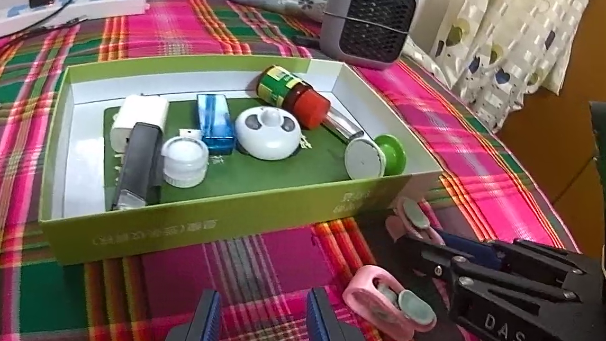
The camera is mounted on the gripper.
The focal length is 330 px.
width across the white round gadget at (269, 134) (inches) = 1.7
